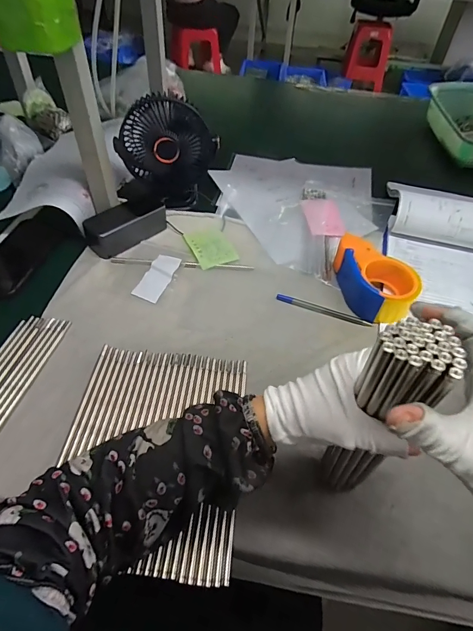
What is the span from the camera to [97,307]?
0.542 metres

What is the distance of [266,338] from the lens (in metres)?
0.530

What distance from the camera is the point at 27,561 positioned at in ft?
0.710

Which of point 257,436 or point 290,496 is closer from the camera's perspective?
point 257,436

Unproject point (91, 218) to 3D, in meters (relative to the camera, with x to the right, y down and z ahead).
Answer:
(-0.236, -0.156, 0.618)

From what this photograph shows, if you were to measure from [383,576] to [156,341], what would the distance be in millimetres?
354

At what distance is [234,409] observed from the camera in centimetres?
29.7

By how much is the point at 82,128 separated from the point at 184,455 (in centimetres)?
48.1

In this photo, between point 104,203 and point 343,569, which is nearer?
point 343,569

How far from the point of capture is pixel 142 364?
48.8 centimetres

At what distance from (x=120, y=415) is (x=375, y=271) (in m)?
0.397

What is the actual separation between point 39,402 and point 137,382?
0.114 m

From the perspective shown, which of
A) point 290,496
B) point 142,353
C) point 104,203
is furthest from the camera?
point 104,203

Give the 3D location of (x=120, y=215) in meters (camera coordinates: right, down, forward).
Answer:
(-0.193, -0.168, 0.638)

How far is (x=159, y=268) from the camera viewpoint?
596 mm

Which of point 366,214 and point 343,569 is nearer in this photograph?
point 343,569

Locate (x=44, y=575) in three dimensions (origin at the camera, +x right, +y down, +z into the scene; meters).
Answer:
(-0.110, 0.150, 0.220)

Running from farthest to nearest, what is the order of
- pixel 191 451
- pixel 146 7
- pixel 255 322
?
pixel 146 7 > pixel 255 322 > pixel 191 451

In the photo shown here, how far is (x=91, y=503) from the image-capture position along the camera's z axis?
0.876ft

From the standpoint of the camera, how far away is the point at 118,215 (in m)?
0.637

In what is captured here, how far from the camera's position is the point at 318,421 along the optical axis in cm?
27.4

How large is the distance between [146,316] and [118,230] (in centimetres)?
16.4

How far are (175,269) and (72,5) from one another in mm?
336
